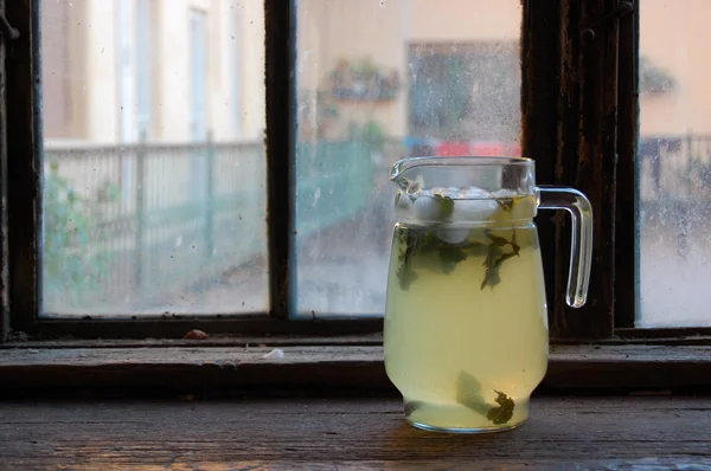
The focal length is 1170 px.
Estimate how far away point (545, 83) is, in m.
1.132
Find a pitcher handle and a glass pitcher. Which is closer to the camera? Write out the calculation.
Pitcher handle: pixel (578, 237), depth ≈ 100.1 cm
Glass pitcher: pixel (472, 288), depth ≈ 89.8 cm
Depths: 89.8 < 100.1
Closer: glass pitcher
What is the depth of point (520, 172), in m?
0.934
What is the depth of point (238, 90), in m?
1.161
